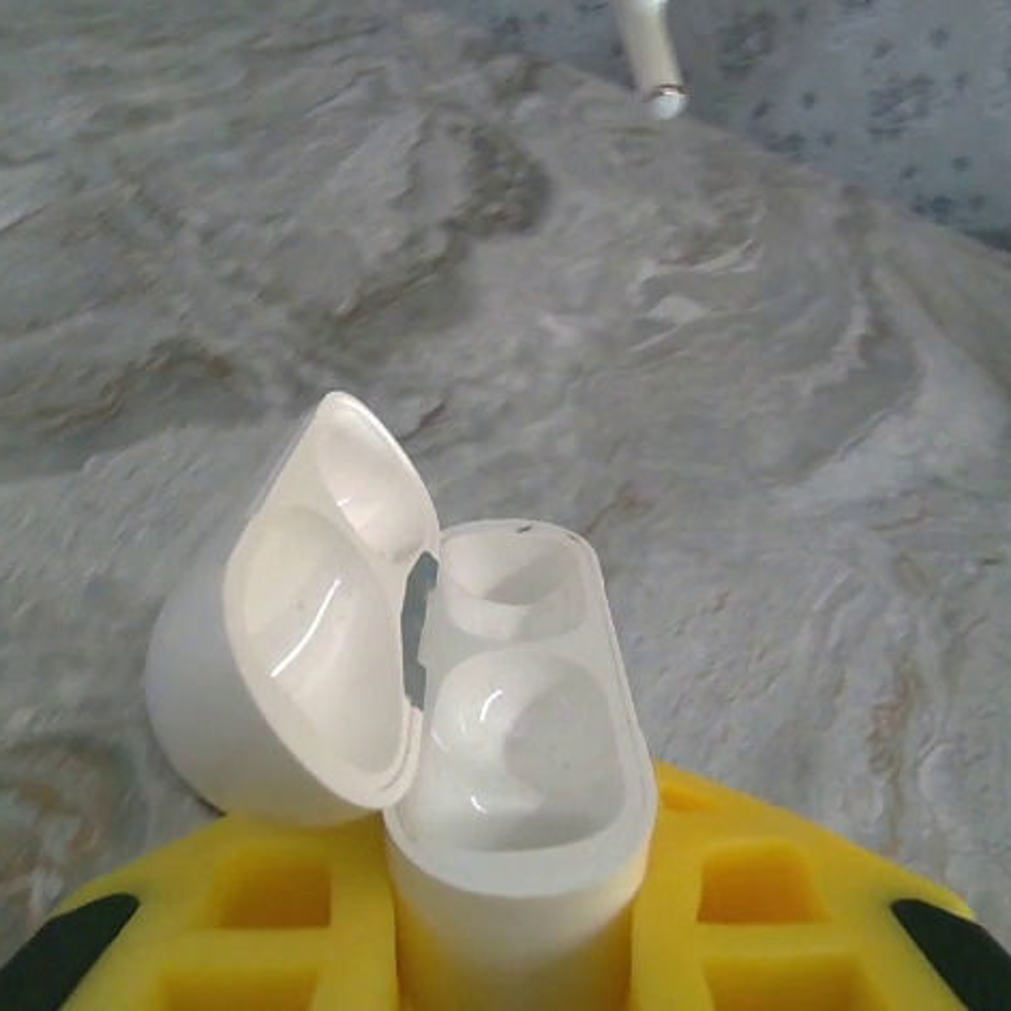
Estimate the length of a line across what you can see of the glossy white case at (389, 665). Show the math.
Actual size ≈ 4.3 cm
Endpoints: (219, 528), (644, 871)
Size in pixels = √((644 - 219)² + (871 - 528)²) = 546 px
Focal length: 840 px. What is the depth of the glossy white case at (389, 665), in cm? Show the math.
Distance from the camera = focal length · actual size / size in pixels = 840 · 4.3 / 546 = 6.6 cm
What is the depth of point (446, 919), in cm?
6.3
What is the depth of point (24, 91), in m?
0.391
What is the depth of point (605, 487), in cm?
31.4
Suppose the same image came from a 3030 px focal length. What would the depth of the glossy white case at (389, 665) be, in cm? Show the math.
Distance from the camera = focal length · actual size / size in pixels = 3030 · 4.3 / 546 = 23.9 cm
